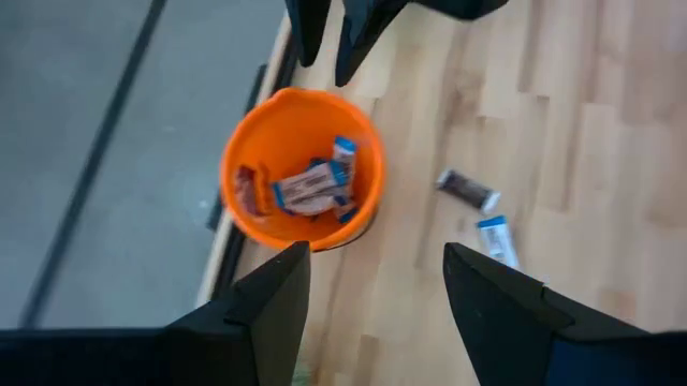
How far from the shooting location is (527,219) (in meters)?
0.45

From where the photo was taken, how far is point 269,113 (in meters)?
0.38

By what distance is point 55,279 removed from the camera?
4.703 feet

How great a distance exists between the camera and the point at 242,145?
37.8 centimetres

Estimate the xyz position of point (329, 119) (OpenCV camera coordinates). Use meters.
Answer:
(-0.020, -0.089, 0.402)

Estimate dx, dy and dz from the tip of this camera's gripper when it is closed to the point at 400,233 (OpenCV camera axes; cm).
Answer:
(6.2, 2.9, 35.1)

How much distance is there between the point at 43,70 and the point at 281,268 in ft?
7.24

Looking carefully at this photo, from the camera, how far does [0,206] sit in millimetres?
1529

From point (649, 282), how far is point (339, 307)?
0.38 meters

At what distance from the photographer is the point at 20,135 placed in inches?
62.44

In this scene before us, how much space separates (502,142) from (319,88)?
270 millimetres

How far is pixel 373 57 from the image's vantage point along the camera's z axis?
51.5 cm

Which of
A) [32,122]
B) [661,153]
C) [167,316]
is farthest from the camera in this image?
[32,122]

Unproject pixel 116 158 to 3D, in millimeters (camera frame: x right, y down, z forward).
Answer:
(-1005, -169, 1506)

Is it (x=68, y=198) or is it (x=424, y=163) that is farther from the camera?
(x=68, y=198)

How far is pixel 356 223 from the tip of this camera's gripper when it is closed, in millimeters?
224

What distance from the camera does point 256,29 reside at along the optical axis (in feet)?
5.03

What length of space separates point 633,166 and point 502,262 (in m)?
0.21

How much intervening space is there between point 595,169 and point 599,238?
0.292ft

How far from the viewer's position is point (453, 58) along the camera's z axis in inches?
19.69

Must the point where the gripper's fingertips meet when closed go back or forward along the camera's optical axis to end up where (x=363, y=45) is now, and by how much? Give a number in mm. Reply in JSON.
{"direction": "forward", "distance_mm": 109}

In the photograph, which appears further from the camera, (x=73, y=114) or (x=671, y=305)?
(x=73, y=114)

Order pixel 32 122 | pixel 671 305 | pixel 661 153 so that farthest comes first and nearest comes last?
pixel 32 122, pixel 661 153, pixel 671 305

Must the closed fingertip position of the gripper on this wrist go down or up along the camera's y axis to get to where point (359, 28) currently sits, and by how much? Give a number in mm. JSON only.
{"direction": "up", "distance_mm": 117}

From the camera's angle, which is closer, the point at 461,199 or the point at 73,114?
the point at 461,199

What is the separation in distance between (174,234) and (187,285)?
0.707 ft

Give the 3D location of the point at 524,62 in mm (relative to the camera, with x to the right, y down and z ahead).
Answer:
(251, -189, 487)
